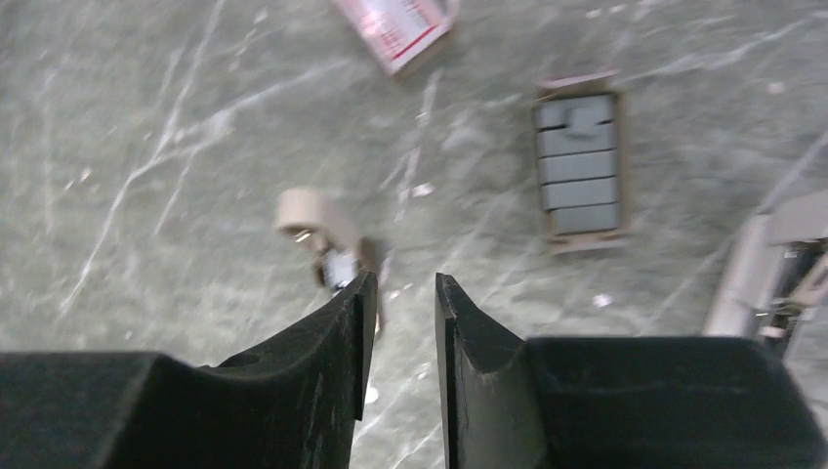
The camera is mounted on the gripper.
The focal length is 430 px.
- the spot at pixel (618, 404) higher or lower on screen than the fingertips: Lower.
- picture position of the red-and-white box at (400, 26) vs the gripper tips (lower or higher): Higher.
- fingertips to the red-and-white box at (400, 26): 13.0 cm.
